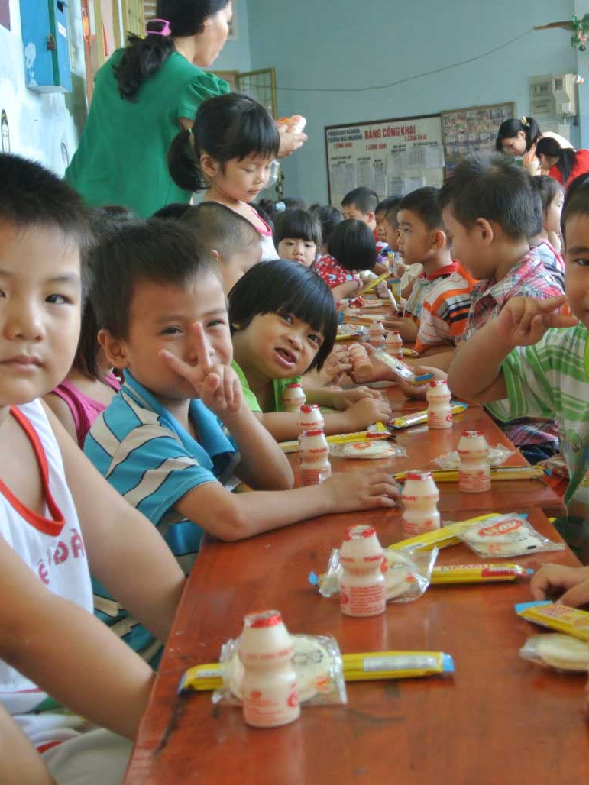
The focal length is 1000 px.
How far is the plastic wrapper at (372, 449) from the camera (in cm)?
203.3
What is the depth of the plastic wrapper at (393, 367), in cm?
292.0
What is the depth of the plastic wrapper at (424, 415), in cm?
233.2
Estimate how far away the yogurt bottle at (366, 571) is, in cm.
114.3
